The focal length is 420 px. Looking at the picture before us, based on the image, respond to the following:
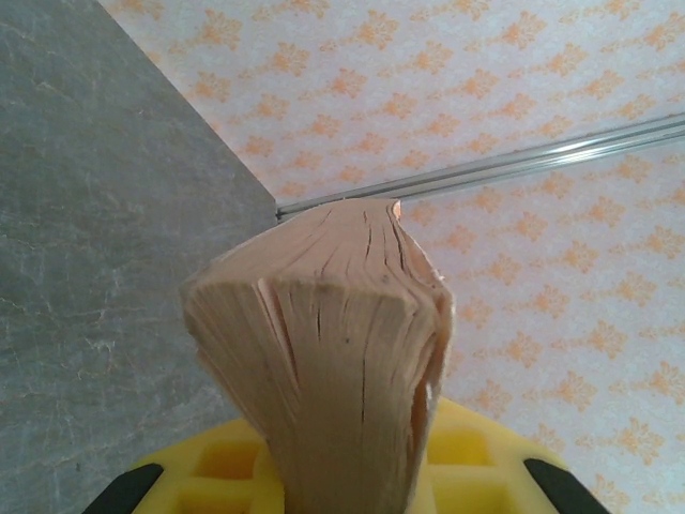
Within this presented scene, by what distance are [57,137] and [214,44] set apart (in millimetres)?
254

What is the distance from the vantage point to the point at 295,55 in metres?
0.571

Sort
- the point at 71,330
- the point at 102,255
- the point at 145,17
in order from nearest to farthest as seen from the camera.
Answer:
1. the point at 71,330
2. the point at 102,255
3. the point at 145,17

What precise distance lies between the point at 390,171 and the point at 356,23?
1.064 ft

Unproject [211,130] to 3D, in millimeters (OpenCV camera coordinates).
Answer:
(-197, -201, 658)

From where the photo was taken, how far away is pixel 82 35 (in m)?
0.437

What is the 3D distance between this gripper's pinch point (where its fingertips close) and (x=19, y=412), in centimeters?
33.3

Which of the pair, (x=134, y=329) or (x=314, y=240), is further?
(x=134, y=329)

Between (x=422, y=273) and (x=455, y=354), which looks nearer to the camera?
(x=422, y=273)

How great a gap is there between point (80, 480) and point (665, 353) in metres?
0.741

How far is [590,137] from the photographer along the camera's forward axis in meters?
0.738

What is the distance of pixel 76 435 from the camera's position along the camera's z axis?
1.152ft

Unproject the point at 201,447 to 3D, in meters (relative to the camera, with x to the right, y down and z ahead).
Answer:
(-0.022, 0.031, 0.068)

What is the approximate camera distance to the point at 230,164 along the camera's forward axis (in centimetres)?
69.7

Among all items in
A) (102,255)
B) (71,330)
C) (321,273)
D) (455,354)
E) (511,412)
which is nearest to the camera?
(321,273)

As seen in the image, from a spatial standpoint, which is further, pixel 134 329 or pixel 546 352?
pixel 546 352

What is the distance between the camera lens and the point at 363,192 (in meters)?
0.858

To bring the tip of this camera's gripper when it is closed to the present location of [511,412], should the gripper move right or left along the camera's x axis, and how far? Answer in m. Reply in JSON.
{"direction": "right", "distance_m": 0.267}

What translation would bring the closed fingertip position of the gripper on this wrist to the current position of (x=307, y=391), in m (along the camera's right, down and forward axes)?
(-0.005, -0.016, -0.036)

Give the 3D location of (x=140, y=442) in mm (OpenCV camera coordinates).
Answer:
(-195, 183, 414)

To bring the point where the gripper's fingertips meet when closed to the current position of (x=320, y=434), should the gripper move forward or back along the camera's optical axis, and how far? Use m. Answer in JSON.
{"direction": "back", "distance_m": 0.036}

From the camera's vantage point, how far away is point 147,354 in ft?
1.458

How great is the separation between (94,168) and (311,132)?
37.3 cm

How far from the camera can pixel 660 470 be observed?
563mm

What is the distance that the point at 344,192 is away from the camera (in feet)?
2.851

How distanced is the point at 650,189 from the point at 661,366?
29.5 centimetres

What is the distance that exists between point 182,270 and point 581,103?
2.171ft
